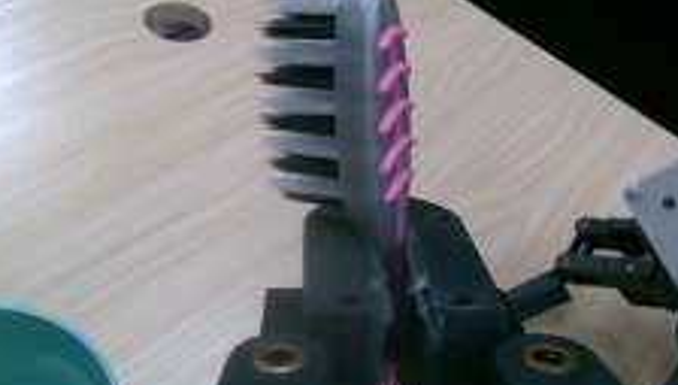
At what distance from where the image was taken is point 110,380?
0.19 metres

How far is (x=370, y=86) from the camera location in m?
0.08

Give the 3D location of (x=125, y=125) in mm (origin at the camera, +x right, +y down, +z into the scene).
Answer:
(-131, -41, 398)

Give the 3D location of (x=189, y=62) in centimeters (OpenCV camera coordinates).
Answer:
(-10.4, -9.0, 45.4)

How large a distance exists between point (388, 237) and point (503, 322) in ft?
0.07

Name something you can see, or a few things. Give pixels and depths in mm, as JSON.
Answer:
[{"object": "pink toothbrush", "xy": [361, 122], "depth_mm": 86}]

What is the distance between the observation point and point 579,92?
550 mm

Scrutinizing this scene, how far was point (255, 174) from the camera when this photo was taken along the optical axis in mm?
399

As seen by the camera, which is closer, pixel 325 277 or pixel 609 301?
pixel 325 277

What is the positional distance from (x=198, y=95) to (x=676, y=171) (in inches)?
11.29

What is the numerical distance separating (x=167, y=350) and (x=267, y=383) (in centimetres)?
25.9

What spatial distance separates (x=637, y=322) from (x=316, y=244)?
0.36m

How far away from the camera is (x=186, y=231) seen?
1.172ft

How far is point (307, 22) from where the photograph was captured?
91mm

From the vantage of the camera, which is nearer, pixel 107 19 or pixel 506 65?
pixel 107 19

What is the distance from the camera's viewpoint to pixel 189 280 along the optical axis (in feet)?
1.11

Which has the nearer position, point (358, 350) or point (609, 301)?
point (358, 350)

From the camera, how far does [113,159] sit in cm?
37.9
